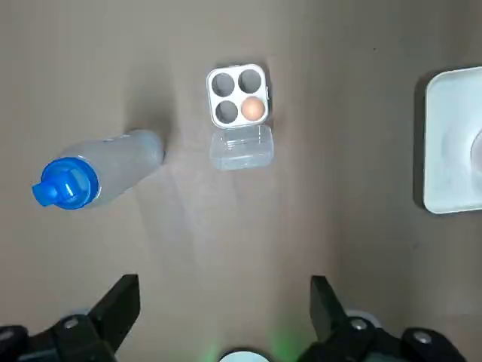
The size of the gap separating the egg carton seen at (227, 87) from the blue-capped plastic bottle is 4.2 in.
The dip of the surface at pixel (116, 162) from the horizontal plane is 86 degrees.
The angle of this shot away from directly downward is 14 degrees.
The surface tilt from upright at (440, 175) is 89 degrees.
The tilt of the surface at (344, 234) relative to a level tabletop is 0 degrees.
